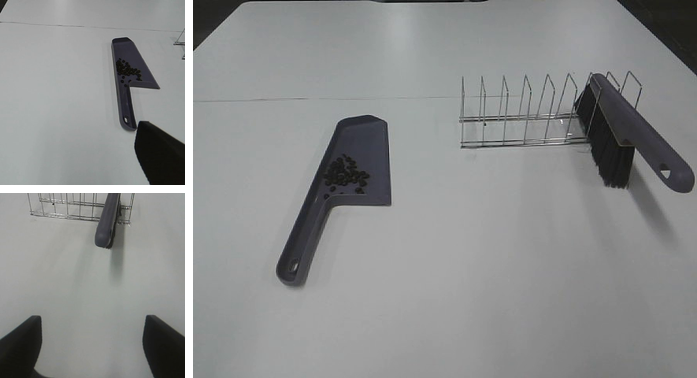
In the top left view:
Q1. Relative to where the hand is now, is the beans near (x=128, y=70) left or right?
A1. Right.

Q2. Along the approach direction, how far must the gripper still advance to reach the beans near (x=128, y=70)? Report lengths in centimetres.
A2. 39.2 cm.

